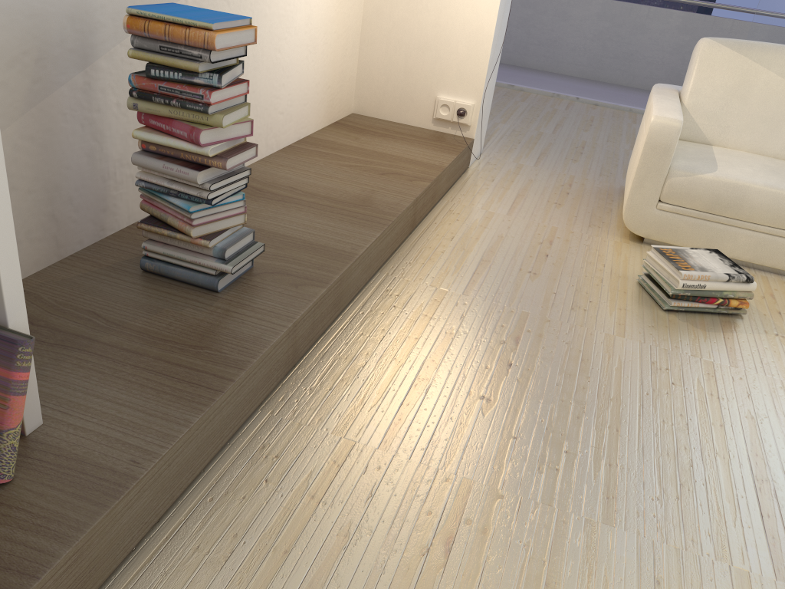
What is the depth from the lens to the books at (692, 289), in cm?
257.7
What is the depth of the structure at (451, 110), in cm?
363.2
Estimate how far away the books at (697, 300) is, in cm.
259.9
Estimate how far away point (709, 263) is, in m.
2.533
